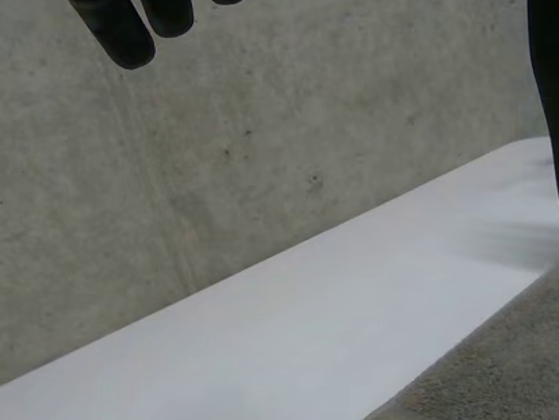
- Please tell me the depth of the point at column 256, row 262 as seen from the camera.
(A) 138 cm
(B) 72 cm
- B
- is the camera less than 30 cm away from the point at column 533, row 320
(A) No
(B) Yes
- A
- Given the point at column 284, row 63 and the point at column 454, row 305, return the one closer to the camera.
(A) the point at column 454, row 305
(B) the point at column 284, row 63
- A
